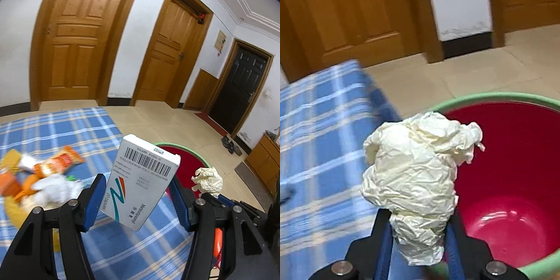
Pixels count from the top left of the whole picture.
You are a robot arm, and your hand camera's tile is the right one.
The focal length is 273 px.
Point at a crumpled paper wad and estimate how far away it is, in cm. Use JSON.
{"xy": [416, 177], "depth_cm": 10.4}
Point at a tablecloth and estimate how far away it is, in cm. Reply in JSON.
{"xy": [323, 124], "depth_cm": 33.4}
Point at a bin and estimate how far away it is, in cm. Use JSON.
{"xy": [531, 177], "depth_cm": 39.7}
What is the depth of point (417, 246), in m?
0.108
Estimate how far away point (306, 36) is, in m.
1.590
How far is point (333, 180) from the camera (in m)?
0.258
